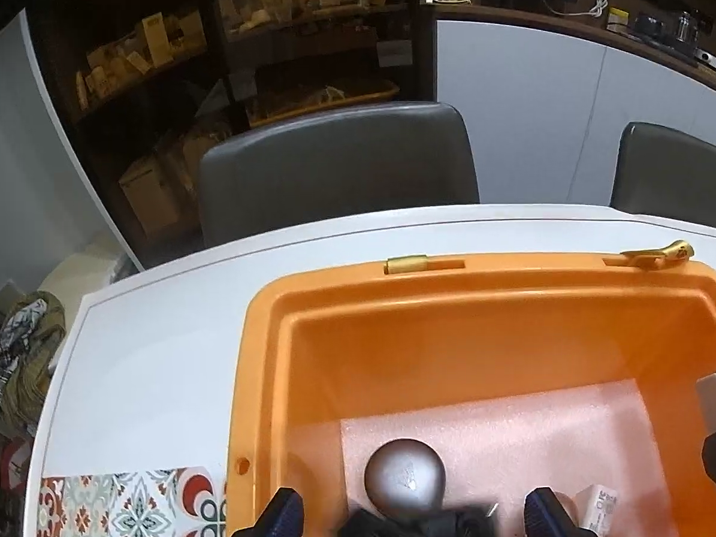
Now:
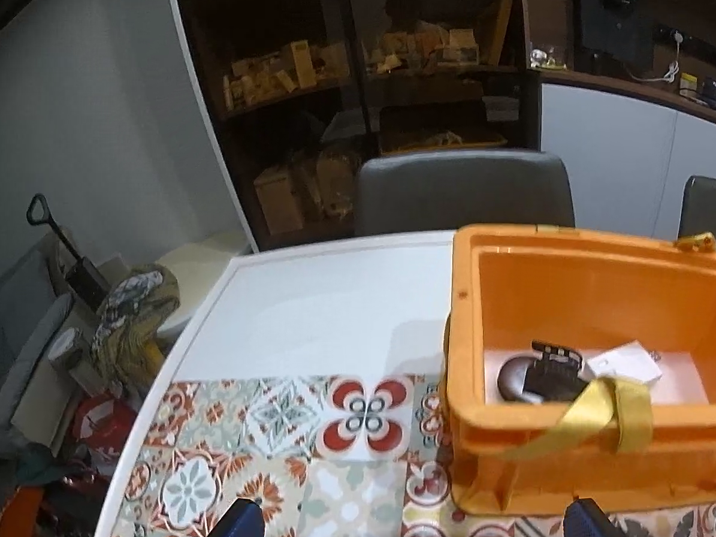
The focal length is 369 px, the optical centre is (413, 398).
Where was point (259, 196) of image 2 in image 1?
[127, 194]
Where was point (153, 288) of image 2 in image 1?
[38, 320]
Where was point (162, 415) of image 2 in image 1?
[42, 520]
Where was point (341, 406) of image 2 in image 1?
[192, 511]
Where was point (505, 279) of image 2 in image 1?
[344, 349]
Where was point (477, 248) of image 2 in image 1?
[289, 317]
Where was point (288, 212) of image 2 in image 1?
[160, 206]
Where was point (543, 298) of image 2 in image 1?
[414, 359]
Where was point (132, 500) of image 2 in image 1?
out of view
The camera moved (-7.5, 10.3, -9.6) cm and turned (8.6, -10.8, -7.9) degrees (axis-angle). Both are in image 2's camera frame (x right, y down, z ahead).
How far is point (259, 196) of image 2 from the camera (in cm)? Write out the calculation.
In image 1: (127, 194)
Lens distortion: too large to triangulate
Depth: about 96.0 cm
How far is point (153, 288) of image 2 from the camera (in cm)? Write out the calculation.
In image 1: (38, 320)
Lens distortion: too large to triangulate
Depth: about 97.8 cm
